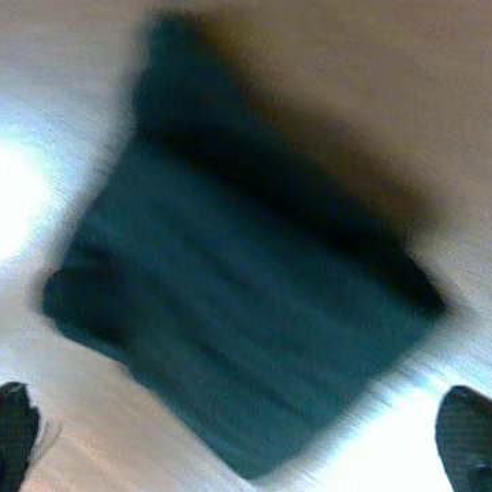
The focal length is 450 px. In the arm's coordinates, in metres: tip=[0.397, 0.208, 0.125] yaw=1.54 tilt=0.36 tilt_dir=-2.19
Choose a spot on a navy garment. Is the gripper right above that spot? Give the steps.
Navy garment: pixel (237, 282)
Going straight down, the gripper lands at: (301, 285)
Offset right in the image ≈ -0.028 m
Offset up in the image ≈ -0.003 m
Image right, in the arm's axes = (cos(yaw), sin(yaw)) = (cos(1.54), sin(1.54)) = (0.031, 1.000)
Image up, in the arm's axes = (-sin(yaw), cos(yaw)) = (-1.000, 0.031)
Move = offset right × image right + offset up × image up = -0.028 × (0.031, 1.000) + (-0.003) × (-1.000, 0.031) = (0.002, -0.028) m
New position = tip + move = (0.397, 0.208) + (0.002, -0.028) = (0.399, 0.180) m
Distance to move = √(0.002² + (-0.028)²) = 0.028 m
Lined up (within 0.02 m)? 0.028 ≥ 0.02, so no
